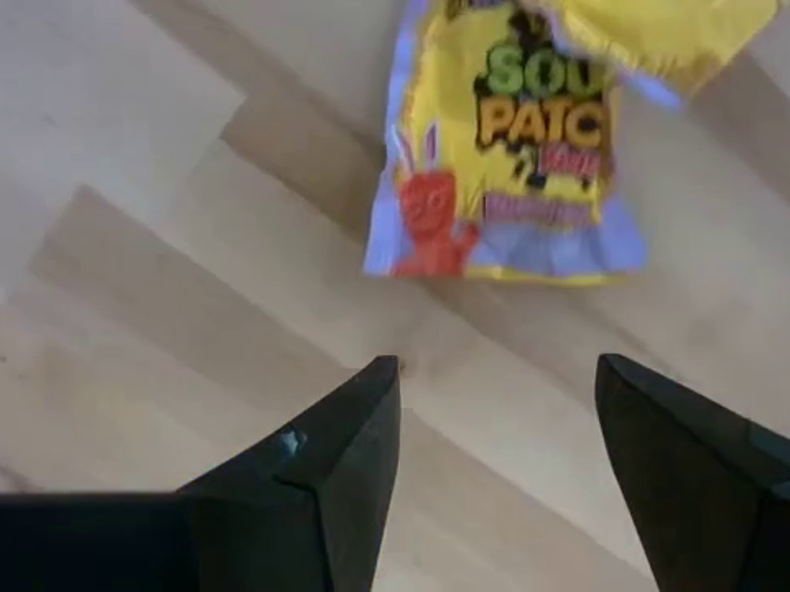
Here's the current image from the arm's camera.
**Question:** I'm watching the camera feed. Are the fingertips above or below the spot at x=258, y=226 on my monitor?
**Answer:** below

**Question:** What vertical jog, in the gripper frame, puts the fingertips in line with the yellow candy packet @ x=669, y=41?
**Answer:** up: 2.6 in

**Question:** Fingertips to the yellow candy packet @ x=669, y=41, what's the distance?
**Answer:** 3.1 in

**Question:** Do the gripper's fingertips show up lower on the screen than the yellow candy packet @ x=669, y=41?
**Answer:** yes

